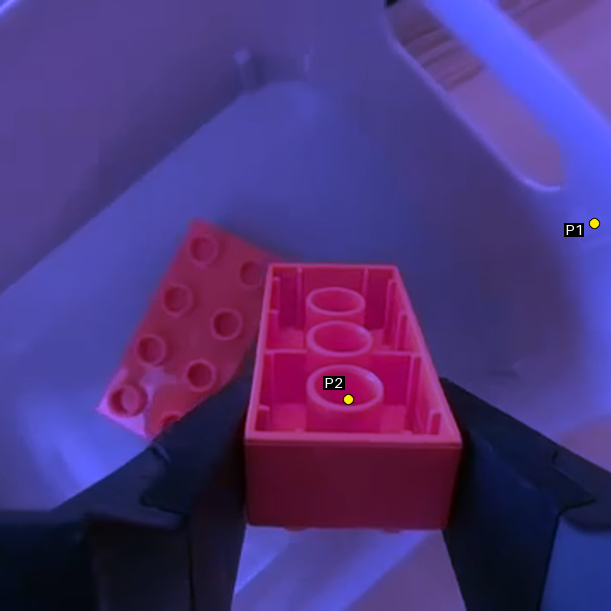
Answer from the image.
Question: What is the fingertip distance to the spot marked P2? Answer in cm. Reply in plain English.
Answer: 1.5 centimeters in a straight line.

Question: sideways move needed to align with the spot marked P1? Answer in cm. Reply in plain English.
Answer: It's 5.4 centimeters to the right.

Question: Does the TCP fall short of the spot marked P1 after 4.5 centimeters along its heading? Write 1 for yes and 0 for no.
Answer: 0

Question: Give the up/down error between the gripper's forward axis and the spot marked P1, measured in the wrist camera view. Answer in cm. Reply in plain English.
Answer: I'd say 3.3 centimeters up.

